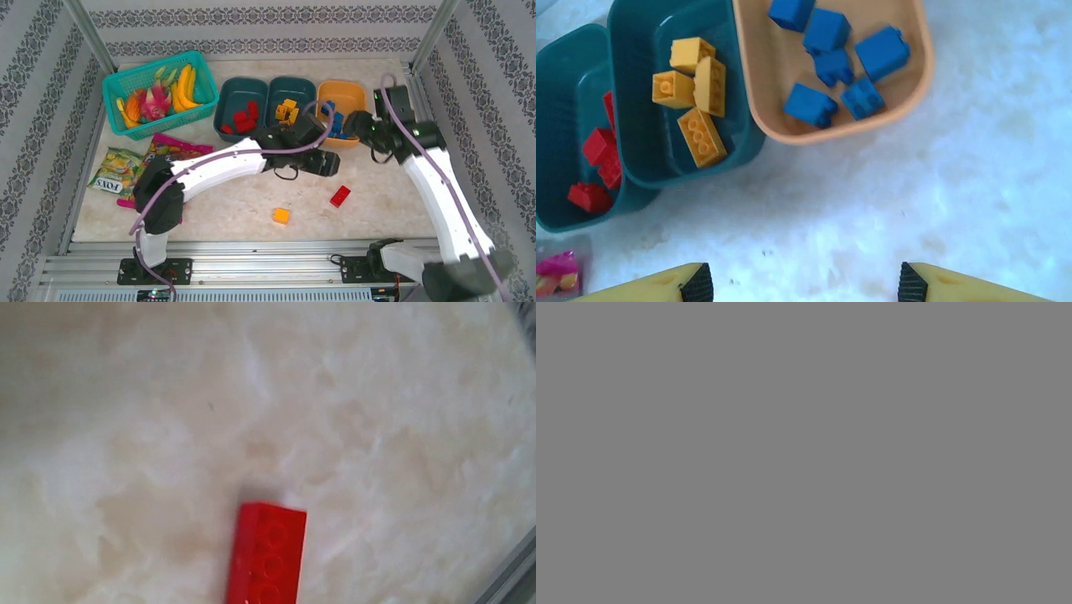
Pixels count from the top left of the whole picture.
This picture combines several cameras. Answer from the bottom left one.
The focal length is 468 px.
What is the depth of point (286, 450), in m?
0.279
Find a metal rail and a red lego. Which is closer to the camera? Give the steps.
Metal rail: pixel (528, 579), depth ≈ 36.6 cm
Red lego: pixel (265, 564), depth ≈ 24.3 cm
Comparison: 24.3 < 36.6
Closer: red lego
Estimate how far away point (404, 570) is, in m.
0.311
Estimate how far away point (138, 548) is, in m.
0.237
